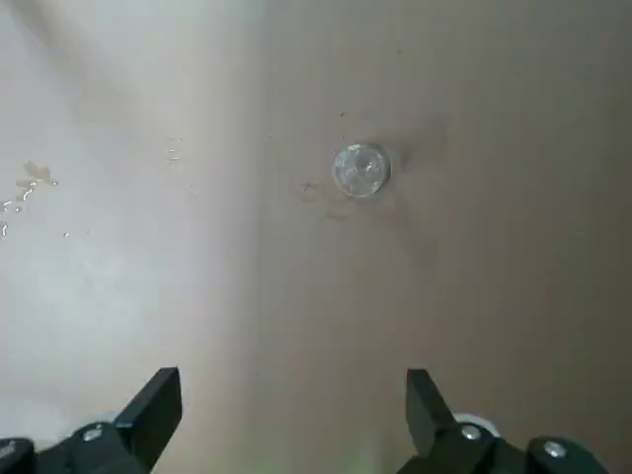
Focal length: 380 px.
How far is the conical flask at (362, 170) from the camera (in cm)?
62.9
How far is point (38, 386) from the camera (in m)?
0.679
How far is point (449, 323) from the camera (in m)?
0.651
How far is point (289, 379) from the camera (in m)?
0.667
